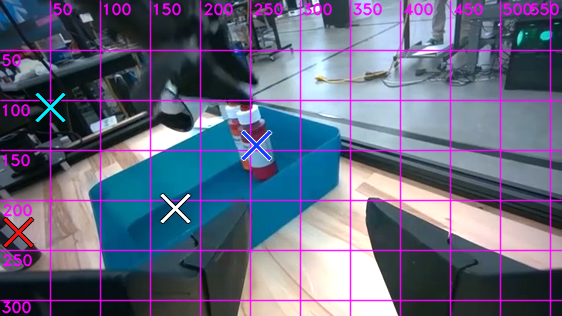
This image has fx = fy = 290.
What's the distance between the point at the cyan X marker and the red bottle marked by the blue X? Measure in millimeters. 1004 mm
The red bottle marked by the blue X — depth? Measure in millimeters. 360 mm
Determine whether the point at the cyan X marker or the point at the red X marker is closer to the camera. the point at the red X marker
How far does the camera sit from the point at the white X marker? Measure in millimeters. 379 mm
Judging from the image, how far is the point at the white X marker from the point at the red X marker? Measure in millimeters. 182 mm
